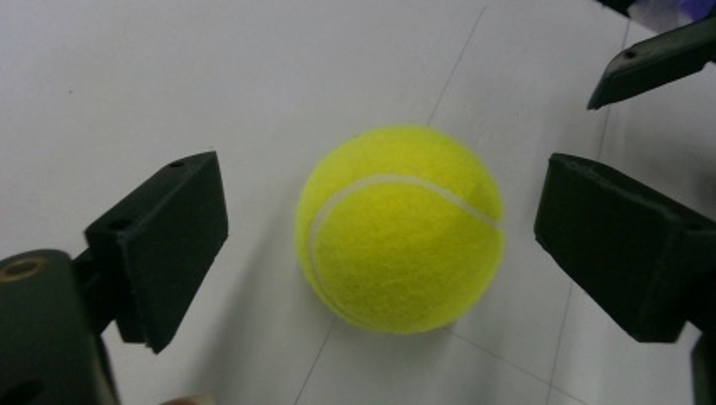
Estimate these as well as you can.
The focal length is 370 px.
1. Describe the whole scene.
A bright yellow tennis ball sits on a pale surface marked with thin dark lines. Dark gripper fingers reach in from the left and right sides of the view. Something purple is partly visible in the top right corner.
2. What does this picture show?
It shows a yellow tennis ball on a whitish surface between the dark jaws of a gripper.
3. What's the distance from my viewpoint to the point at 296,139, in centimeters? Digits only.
16.5
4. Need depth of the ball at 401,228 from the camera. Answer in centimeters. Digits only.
9.3
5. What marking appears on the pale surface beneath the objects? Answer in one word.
Lines
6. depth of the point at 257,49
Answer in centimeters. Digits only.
17.8
